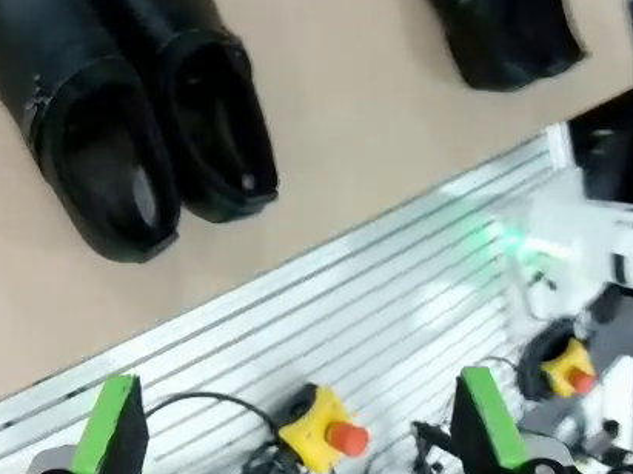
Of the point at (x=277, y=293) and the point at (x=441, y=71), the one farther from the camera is the point at (x=277, y=293).
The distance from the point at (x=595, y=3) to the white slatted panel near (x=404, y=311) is 536 mm.
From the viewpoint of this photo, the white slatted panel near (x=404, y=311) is 748 mm away.
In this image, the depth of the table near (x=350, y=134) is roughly 501 mm.
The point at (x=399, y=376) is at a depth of 760 mm.
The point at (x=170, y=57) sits 313 mm from the camera.
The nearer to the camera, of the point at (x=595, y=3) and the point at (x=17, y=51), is the point at (x=17, y=51).
